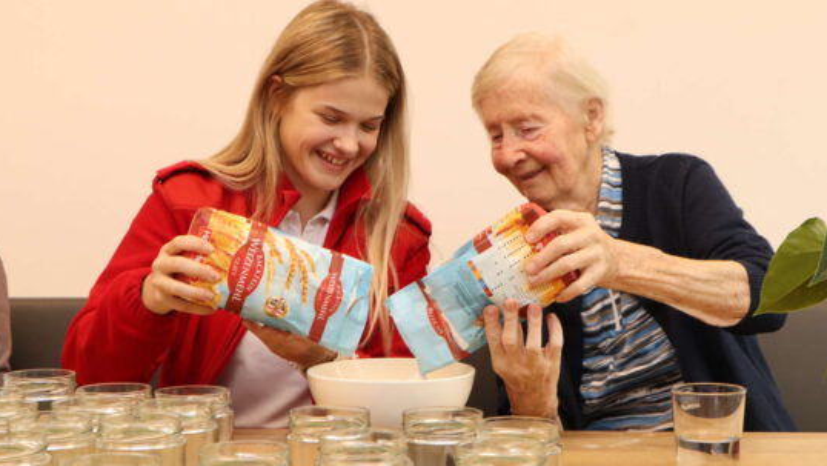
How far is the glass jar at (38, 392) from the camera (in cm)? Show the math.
Endpoints: (1, 386), (75, 386)
True size ≈ 7.4 cm
Apparent size = 75 - 1 = 74 px
Focal length ≈ 1050 px
Depth = focal length * true size / apparent size = 1050 * 7.4 / 74 = 105.0 cm
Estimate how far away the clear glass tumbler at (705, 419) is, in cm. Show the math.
Endpoints: (709, 382), (709, 465)
True size ≈ 8.1 cm
Apparent size = 465 - 382 = 83 px
Depth = focal length * true size / apparent size = 1050 * 8.1 / 83 = 102.5 cm
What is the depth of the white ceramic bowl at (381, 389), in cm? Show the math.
Endpoints: (308, 384), (473, 384)
True size ≈ 17.3 cm
Apparent size = 473 - 308 = 165 px
Depth = focal length * true size / apparent size = 1050 * 17.3 / 165 = 110.1 cm
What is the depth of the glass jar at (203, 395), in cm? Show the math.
Endpoints: (161, 387), (231, 437)
True size ≈ 8.4 cm
Apparent size = sqrt((231 - 161)^2 + (437 - 387)^2) = 86 px
Depth = focal length * true size / apparent size = 1050 * 8.4 / 86 = 102.6 cm
